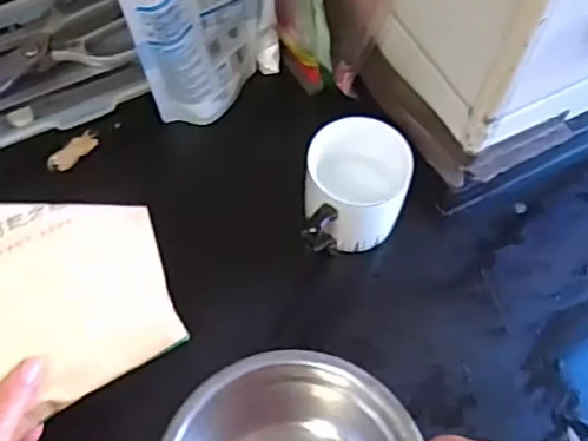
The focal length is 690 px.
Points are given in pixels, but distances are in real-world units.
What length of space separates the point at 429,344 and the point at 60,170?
339 mm

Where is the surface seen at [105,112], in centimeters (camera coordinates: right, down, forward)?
(-17.2, -9.9, 62.0)

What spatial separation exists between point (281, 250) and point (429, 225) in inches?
5.03

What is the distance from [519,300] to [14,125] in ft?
1.494

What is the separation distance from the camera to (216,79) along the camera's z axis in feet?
1.959

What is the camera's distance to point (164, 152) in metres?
0.624

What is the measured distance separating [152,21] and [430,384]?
0.343 m

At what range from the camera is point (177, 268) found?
1.941ft

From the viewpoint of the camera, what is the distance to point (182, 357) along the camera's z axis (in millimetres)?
573

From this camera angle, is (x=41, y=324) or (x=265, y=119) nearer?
(x=41, y=324)

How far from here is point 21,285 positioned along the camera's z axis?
1.446 feet

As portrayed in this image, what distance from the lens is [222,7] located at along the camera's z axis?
54.9 cm

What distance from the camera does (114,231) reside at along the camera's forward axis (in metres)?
0.474

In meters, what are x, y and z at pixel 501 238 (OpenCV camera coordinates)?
(0.173, 0.013, 0.589)

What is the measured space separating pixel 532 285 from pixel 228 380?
26.0 cm

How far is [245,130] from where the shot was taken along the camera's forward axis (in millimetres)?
625

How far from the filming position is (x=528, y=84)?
1.594ft

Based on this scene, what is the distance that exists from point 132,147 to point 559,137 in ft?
1.227

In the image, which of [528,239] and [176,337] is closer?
[176,337]

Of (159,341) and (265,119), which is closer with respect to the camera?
(159,341)

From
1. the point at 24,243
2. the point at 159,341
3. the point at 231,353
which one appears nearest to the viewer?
the point at 24,243

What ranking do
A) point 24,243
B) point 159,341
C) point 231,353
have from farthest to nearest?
1. point 231,353
2. point 159,341
3. point 24,243

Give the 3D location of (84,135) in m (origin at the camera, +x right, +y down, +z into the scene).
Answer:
(-0.188, -0.077, 0.611)
